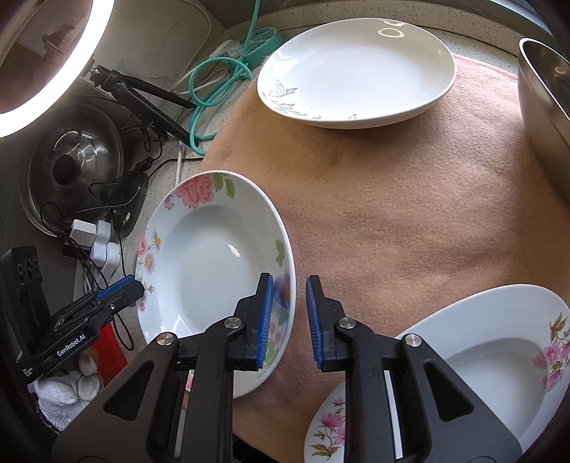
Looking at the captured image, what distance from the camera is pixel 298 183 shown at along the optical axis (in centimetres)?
15.7

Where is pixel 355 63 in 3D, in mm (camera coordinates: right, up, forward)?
(68, 158, 165)

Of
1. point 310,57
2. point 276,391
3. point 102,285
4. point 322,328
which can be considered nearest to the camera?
point 322,328

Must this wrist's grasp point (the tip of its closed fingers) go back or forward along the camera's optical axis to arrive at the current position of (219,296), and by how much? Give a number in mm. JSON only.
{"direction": "forward", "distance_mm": 35}

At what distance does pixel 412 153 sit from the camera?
0.125 metres

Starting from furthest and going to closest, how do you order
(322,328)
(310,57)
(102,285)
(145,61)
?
(102,285)
(145,61)
(310,57)
(322,328)

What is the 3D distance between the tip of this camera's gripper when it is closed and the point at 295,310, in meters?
0.021

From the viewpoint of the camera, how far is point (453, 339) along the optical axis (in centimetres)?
7.3

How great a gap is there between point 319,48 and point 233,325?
256 mm

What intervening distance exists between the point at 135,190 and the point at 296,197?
1.126 ft

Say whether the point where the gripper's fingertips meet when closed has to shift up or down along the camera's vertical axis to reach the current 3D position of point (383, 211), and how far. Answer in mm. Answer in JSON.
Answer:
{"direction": "up", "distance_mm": 45}

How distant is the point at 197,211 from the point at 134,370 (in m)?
0.145

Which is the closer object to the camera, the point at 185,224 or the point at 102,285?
the point at 185,224

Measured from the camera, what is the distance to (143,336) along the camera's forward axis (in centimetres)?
24.9

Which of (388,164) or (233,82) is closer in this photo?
(388,164)

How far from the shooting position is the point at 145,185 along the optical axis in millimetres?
333

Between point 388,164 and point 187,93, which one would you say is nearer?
point 388,164

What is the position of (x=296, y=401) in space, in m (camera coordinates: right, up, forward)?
(0.007, -0.124, 0.118)

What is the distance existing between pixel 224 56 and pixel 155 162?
0.227 metres

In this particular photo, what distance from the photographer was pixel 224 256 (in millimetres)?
170

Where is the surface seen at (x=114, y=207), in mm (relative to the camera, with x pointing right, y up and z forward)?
(-351, 38, 346)

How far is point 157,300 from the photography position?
17.8cm

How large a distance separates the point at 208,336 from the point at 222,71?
0.447m

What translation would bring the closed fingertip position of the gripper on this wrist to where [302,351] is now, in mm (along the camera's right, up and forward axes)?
(9, -46, -2)

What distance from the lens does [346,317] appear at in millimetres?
81

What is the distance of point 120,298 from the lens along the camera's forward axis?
0.474 feet

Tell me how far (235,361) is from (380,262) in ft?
0.317
